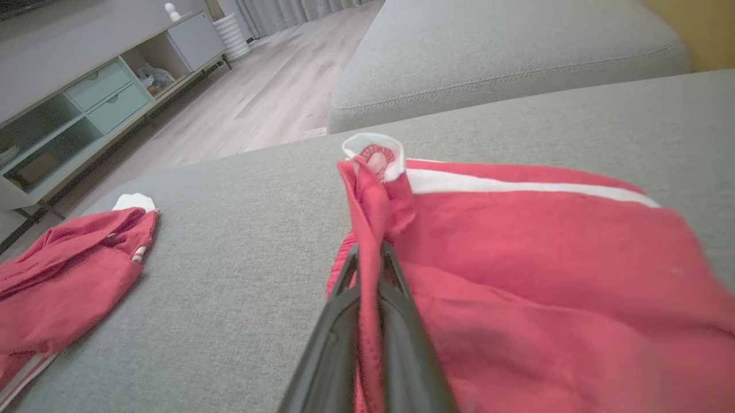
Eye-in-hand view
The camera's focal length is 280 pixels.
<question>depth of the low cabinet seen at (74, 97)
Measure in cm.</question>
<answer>~149.9 cm</answer>
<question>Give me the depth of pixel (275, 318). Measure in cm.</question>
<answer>~17.8 cm</answer>
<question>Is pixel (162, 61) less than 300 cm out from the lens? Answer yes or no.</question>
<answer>Yes</answer>
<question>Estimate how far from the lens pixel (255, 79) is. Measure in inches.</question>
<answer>~82.6 in</answer>
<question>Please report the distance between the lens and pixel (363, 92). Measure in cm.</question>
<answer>~48.6 cm</answer>
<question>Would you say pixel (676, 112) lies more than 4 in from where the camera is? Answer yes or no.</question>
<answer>Yes</answer>
